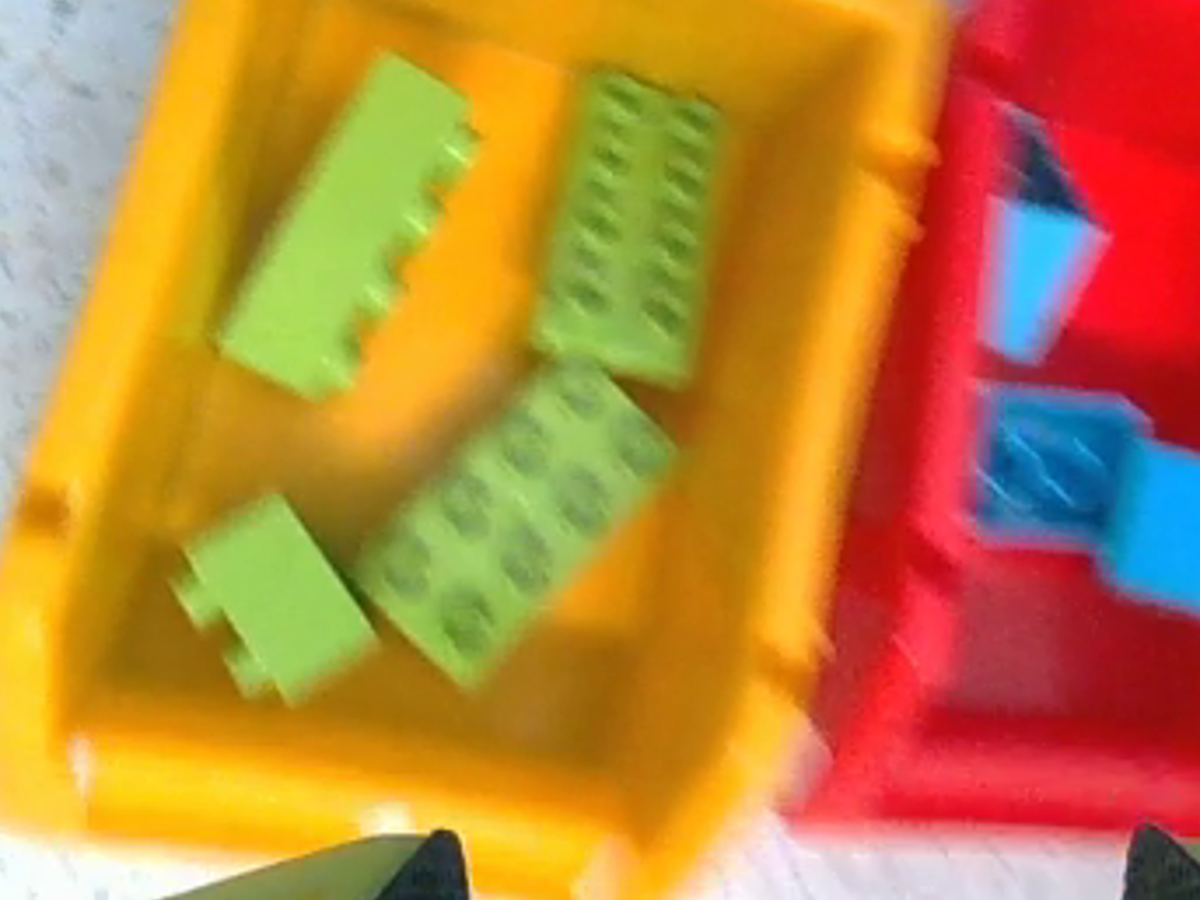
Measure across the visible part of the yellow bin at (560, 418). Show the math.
Actual size ≈ 11.9 cm
Endpoints: (98, 267), (836, 509)
Size in pixels = sqrt((836 - 98)^2 + (509 - 267)^2) = 777 px
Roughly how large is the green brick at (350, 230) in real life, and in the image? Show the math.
Actual size ≈ 6.4 cm
Endpoints: (270, 380), (433, 78)
Size in pixels = sqrt((433 - 270)^2 + (380 - 78)^2) = 343 px
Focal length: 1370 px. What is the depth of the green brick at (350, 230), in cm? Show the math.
Distance from the camera = focal length * actual size / size in pixels = 1370 * 6.4 / 343 = 25.6 cm
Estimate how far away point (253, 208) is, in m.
0.269
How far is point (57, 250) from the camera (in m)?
0.264
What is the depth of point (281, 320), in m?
0.244
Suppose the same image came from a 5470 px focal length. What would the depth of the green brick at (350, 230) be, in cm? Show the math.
Distance from the camera = focal length * actual size / size in pixels = 5470 * 6.4 / 343 = 102.1 cm
